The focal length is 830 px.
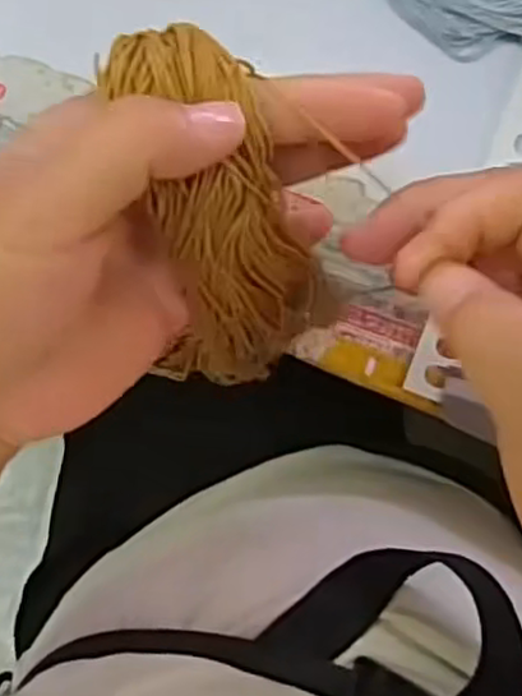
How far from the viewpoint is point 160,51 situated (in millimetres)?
201

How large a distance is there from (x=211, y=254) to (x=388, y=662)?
188mm

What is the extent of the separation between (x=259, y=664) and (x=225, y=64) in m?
0.23

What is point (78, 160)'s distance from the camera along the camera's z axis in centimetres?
18.1

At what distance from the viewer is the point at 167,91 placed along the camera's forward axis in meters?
0.20

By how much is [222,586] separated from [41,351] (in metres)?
0.17

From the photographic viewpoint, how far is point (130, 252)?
0.24 metres

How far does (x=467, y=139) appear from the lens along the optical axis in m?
0.36

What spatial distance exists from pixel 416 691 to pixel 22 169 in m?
0.24

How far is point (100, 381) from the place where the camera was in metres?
0.24

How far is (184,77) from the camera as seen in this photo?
20.0 centimetres

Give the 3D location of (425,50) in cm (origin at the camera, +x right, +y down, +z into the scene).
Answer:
(7.4, -13.4, 36.3)

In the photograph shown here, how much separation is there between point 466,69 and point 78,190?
238 millimetres

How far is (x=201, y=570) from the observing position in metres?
0.36

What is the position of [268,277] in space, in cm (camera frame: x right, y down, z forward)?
(0.2, -2.1, 23.8)

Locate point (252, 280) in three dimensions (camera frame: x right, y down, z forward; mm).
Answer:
(-3, -20, 233)

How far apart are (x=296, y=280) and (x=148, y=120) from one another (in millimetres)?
80

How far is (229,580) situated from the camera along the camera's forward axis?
1.156 ft
